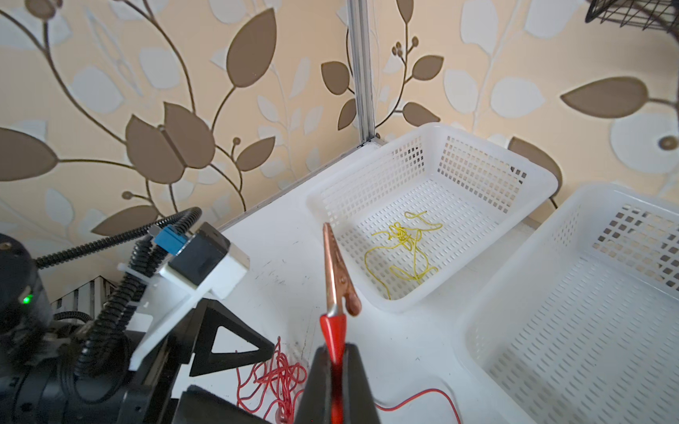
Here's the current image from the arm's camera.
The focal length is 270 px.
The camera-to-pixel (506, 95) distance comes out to 44.5 centimetres.
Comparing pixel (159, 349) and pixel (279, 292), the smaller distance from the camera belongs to pixel (159, 349).
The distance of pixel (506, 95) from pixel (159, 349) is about 55.2 centimetres.
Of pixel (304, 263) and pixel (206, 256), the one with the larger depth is pixel (304, 263).
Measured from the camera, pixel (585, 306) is 37.5 centimetres away.
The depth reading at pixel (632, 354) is 33.0 centimetres.
